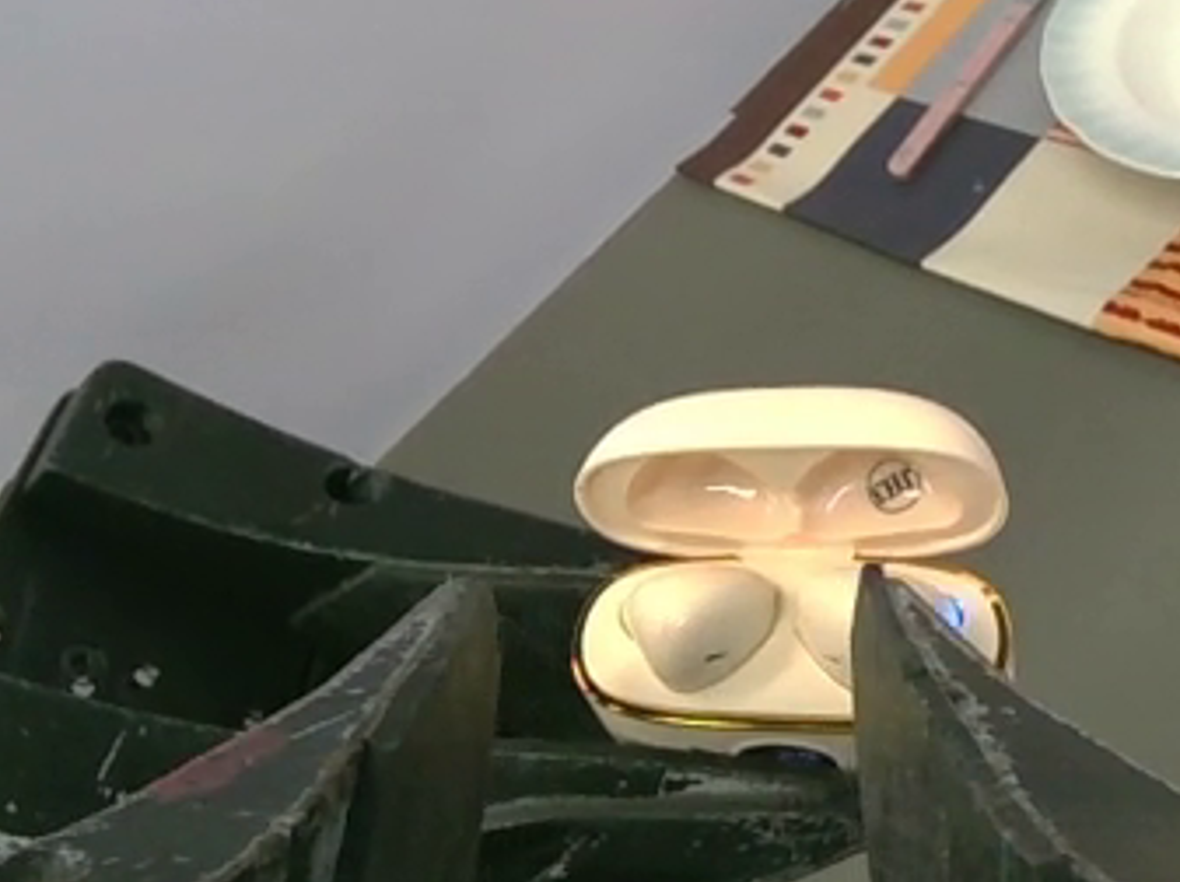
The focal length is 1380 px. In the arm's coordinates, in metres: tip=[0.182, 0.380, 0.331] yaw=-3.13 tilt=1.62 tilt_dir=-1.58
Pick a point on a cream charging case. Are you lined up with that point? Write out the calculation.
Cream charging case: at (761, 488)
Going straight down, the gripper lands at: (735, 691)
Offset right in the image ≈ 0.007 m
Offset up in the image ≈ 0.022 m
Image right, in the arm's axes = (cos(yaw), sin(yaw)) = (cos(-3.13), sin(-3.13)) = (-1.000, -0.012)
Image up, in the arm's axes = (-sin(yaw), cos(yaw)) = (0.012, -1.000)
Move = offset right * image right + offset up * image up = 0.007 * (-1.000, -0.012) + 0.022 * (0.012, -1.000) = (-0.007, -0.022) m
Target = tip + move = (0.182, 0.380) + (-0.007, -0.022) = (0.175, 0.358) m
Distance to move = sqrt((-0.007)^2 + (-0.022)^2) = 0.023 m
Lined up (within 0.02 m)? 0.023 >= 0.02, so no
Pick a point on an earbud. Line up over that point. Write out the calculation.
Earbud: at (698, 624)
Going straight down, the gripper lands at: (735, 691)
Offset right in the image ≈ -0.002 m
Offset up in the image ≈ 0.006 m
Image right, in the arm's axes = (cos(yaw), sin(yaw)) = (cos(-3.13), sin(-3.13)) = (-1.000, -0.012)
Image up, in the arm's axes = (-sin(yaw), cos(yaw)) = (0.012, -1.000)
Move = offset right * image right + offset up * image up = -0.002 * (-1.000, -0.012) + 0.006 * (0.012, -1.000) = (0.002, -0.006) m
Target = tip + move = (0.182, 0.380) + (0.002, -0.006) = (0.184, 0.374) m
Distance to move = sqrt(0.002^2 + (-0.006)^2) = 0.006 m
Lined up before moving (within 0.02 m)? 0.006 < 0.02, so yes
